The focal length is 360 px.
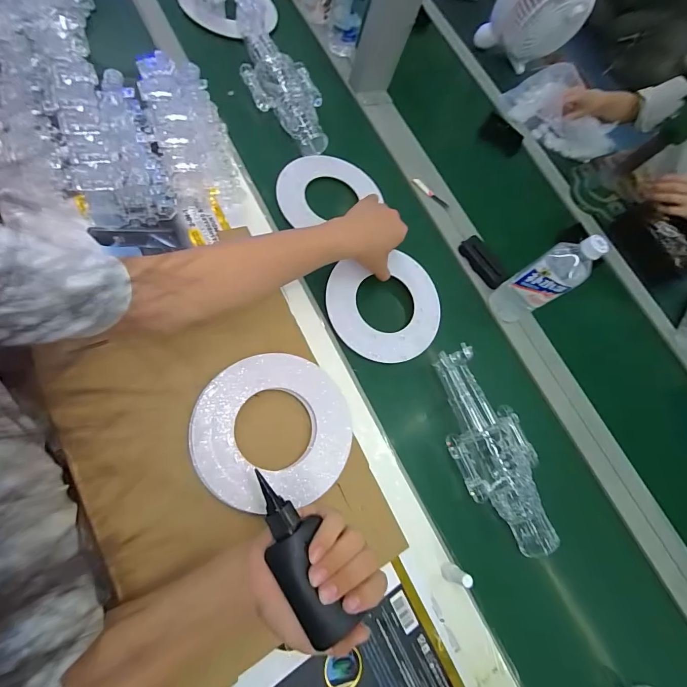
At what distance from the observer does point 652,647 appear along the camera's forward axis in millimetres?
517

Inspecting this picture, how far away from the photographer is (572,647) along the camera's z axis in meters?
0.514

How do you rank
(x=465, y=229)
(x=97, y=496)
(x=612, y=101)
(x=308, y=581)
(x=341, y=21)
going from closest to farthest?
(x=308, y=581) < (x=97, y=496) < (x=465, y=229) < (x=341, y=21) < (x=612, y=101)

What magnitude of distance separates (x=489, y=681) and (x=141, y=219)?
759 mm

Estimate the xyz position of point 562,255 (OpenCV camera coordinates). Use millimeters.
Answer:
(322, -129, 533)

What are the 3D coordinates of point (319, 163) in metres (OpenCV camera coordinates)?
(-0.044, -0.330, 0.663)

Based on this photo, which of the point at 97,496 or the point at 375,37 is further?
the point at 375,37

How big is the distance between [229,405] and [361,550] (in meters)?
0.241

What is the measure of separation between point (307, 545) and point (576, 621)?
1.669ft

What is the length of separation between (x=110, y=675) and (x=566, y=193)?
108.1 cm

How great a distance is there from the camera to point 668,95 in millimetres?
913

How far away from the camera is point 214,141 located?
20.77 inches

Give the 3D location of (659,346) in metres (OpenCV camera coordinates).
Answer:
(0.658, 0.006, 0.755)

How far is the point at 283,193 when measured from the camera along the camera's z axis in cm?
60.5

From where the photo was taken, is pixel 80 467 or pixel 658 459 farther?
pixel 658 459

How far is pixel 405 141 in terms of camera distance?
752 mm

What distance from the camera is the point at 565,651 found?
20.05 inches

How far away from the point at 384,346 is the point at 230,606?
373mm

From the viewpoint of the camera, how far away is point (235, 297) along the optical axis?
47.4cm

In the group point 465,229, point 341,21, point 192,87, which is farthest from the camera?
point 341,21

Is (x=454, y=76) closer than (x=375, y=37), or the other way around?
(x=375, y=37)

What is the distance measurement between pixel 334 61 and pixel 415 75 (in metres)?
0.277

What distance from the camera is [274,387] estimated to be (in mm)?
481
